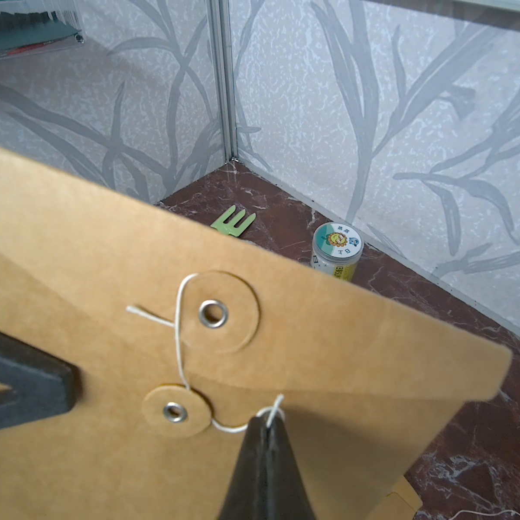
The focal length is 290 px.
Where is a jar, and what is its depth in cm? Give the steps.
Location: (337, 241)
Edge pixels: (313, 240), (359, 258)
Apparent size = √((359 - 313)² + (258 - 240)²) = 49 px
Actual size ≈ 7.9 cm
Depth = focal length × actual size / apparent size = 290 × 7.9 / 49 = 46.8 cm
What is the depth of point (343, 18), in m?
0.467
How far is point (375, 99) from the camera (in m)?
0.497
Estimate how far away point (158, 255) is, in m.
0.078
